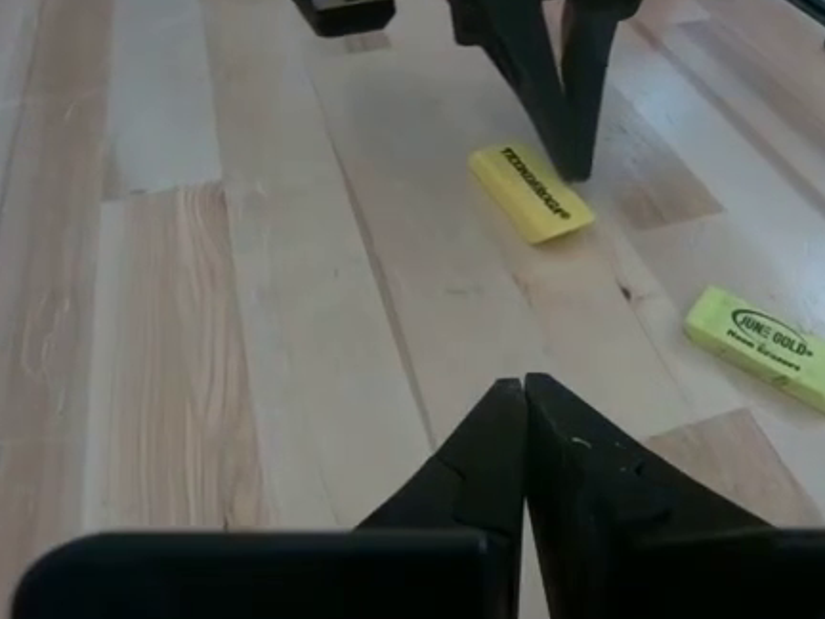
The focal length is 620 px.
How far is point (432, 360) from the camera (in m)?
0.190
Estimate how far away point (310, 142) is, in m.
0.259
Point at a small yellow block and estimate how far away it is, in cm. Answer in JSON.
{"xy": [549, 211], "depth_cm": 22.2}
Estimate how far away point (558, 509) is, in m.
0.080
